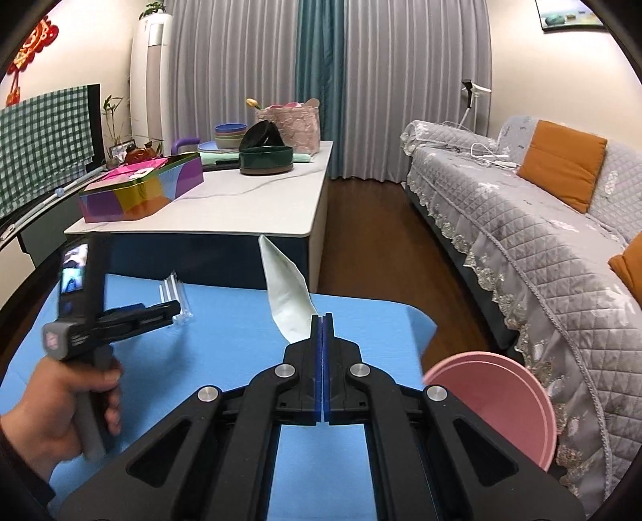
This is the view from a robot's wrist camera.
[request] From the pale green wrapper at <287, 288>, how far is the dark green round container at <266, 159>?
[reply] 48.4 cm.
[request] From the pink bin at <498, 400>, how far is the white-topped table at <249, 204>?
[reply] 53.9 cm.
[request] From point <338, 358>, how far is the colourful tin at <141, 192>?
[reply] 43.0 cm.
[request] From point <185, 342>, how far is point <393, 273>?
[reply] 82.1 cm.
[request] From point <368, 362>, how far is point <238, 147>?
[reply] 77.4 cm.
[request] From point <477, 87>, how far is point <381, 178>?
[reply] 122.7 cm.
